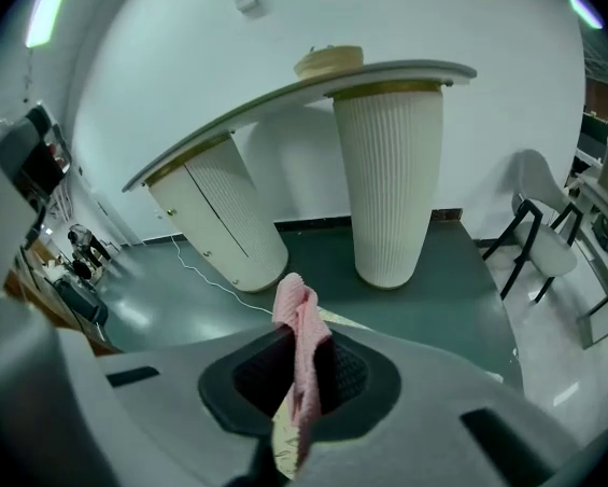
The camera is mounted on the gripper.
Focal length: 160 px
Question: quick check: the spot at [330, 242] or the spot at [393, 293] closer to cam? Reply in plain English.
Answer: The spot at [393, 293] is closer.

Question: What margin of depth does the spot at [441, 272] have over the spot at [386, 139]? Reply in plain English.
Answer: About 34.9 centimeters further away.

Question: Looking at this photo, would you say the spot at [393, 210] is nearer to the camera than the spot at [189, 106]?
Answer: No.

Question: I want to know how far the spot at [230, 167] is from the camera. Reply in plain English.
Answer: 53.4 centimeters from the camera.

